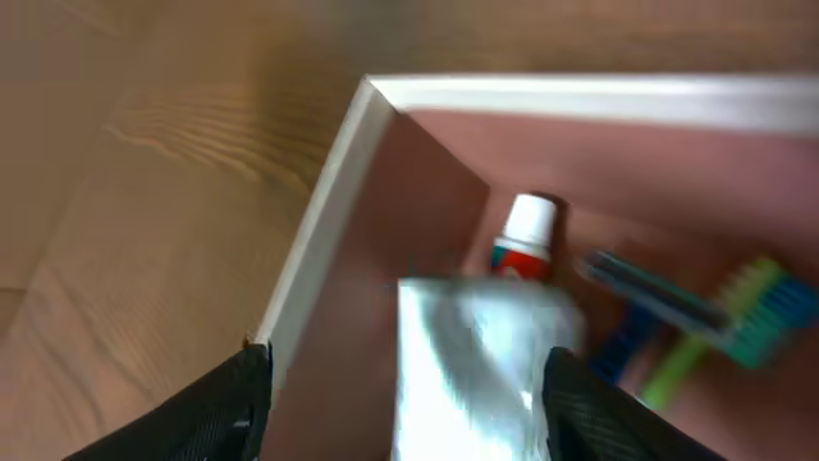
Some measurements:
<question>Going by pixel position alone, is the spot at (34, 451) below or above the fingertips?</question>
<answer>below</answer>
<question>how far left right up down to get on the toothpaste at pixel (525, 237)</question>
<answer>right: 1.7 inches / up: 0.1 inches</answer>
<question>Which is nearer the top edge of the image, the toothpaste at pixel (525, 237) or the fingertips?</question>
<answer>the toothpaste at pixel (525, 237)</answer>
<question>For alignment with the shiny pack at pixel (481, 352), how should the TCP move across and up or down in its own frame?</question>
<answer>right: 1.0 inches / down: 0.9 inches</answer>
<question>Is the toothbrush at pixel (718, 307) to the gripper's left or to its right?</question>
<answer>right</answer>
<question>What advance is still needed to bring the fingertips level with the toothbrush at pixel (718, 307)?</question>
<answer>1.4 inches</answer>
